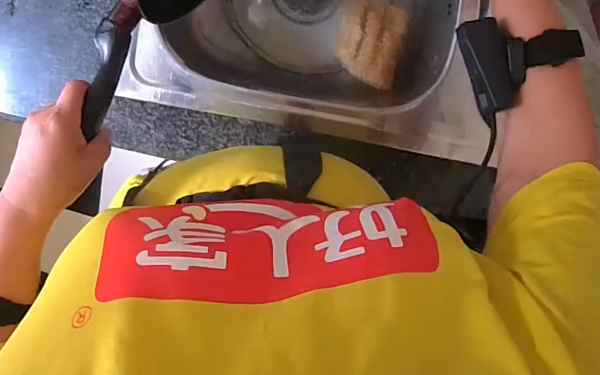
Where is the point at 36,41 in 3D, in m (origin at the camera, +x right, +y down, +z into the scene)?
(-0.350, -0.192, 0.460)

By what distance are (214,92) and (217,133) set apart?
0.051 metres

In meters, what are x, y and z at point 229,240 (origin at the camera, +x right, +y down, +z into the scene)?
(-0.040, 0.031, 0.245)

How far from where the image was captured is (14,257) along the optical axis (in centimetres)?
26.3

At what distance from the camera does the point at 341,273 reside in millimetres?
229

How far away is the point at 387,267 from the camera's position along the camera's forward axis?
0.231 metres

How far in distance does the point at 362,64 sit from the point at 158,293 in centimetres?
44.6

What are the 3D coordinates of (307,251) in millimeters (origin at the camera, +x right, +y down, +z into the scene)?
(5, 37, 249)

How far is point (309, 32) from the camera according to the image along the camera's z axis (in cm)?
61.4

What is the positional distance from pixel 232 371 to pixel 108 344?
6.0cm

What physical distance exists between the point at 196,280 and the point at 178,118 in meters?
0.325

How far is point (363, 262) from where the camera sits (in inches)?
9.21

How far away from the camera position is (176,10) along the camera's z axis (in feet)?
1.327

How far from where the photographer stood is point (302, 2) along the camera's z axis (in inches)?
22.36

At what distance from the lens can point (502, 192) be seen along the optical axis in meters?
0.318

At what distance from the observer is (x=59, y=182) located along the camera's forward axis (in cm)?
28.0
